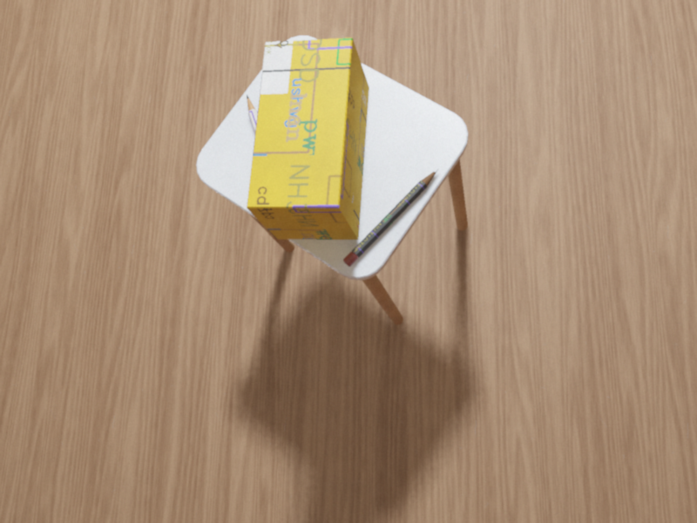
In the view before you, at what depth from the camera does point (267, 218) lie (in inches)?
20.08

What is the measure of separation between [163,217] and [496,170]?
389mm

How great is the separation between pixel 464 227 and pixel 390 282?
98 millimetres

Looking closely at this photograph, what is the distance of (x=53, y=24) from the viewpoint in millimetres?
960

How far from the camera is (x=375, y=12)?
0.866 meters

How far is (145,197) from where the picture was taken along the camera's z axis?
85.9 centimetres

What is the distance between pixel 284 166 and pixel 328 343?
1.027ft

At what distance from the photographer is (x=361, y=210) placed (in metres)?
0.552

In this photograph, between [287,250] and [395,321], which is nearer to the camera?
[395,321]

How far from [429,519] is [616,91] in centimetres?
49.1

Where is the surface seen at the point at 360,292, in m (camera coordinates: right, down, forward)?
(0.013, 0.033, 0.774)

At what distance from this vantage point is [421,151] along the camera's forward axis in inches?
21.86

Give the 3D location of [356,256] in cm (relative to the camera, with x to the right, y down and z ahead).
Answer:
(0.6, -0.4, 53.6)

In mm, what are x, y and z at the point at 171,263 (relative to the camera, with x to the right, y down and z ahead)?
(-205, 3, 829)

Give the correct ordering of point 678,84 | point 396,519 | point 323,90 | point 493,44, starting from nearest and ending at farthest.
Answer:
point 323,90 < point 396,519 < point 678,84 < point 493,44

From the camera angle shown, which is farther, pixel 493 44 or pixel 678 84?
pixel 493 44

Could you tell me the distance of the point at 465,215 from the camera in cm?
73.3

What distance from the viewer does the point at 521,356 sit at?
722 mm

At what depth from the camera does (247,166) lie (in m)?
0.582

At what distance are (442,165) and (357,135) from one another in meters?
0.069

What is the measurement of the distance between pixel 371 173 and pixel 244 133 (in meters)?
0.115

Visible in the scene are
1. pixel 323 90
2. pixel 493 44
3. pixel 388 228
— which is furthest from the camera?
pixel 493 44

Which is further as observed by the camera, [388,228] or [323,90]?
[388,228]
